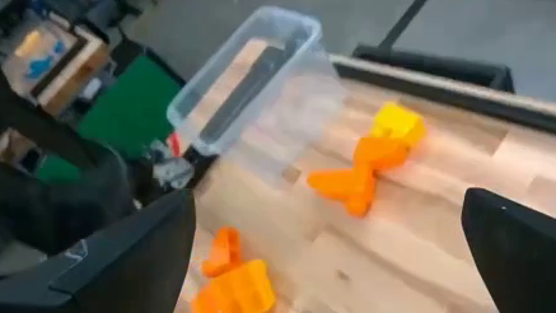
How far into the scene is the yellow block @ (396, 121), counting from the camera? (Unit: centimetres) Round it.
Answer: Around 57 cm.
Is the spot at (228, 153) farther from the camera than the spot at (94, 196), or is it the other way around?
Answer: The more distant is the spot at (228, 153).
Q: distance between the yellow block @ (396, 121) and the spot at (423, 38)? (Unit: centimetres) Round it.
Answer: That's roughly 147 cm.
depth check: the spot at (20, 47) beyond the spot at (211, 4)? Return a boolean.
Answer: False
Let me check the distance from the spot at (265, 19) to the spot at (211, 4). (Unit: centimetres) Round it.
Answer: About 289 cm.
What's the difference between how far the spot at (98, 34) is and how far the spot at (265, 19) is from the camera? (Unit: centimetres) Round it.
Answer: Around 95 cm deeper.
